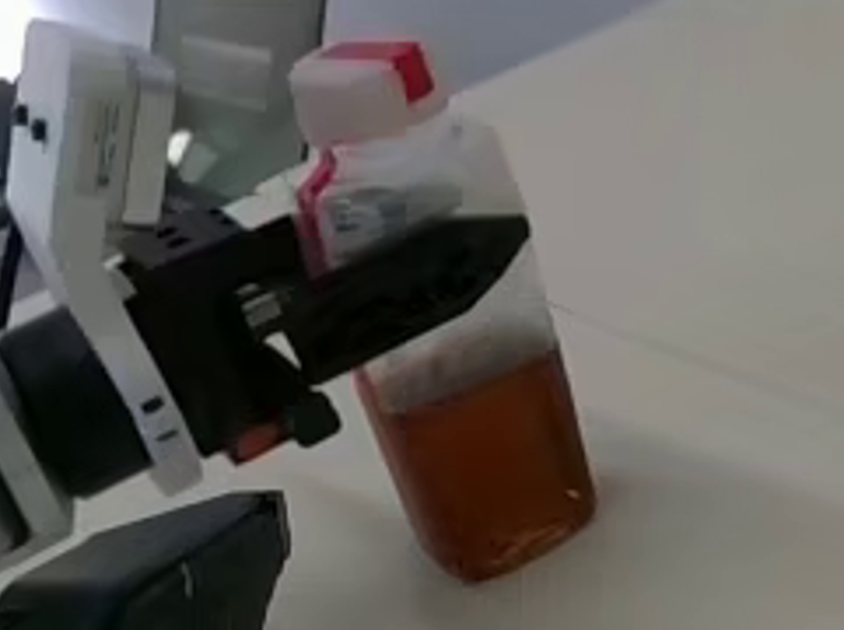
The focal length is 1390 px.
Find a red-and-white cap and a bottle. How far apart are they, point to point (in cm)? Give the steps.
Red-and-white cap: pixel (362, 92), depth ≈ 37.8 cm
Bottle: pixel (471, 404), depth ≈ 40.8 cm
Gap in the image plane ≈ 8.9 cm
Depth gap = 40.8 - 37.8 = 3.0 cm
Total distance = sqrt(gap in the image plane^2 + depth gap^2) = sqrt(8.9^2 + 3.0^2) = 9.4 cm
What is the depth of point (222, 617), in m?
0.090
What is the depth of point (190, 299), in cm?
35.0
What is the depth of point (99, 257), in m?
0.338
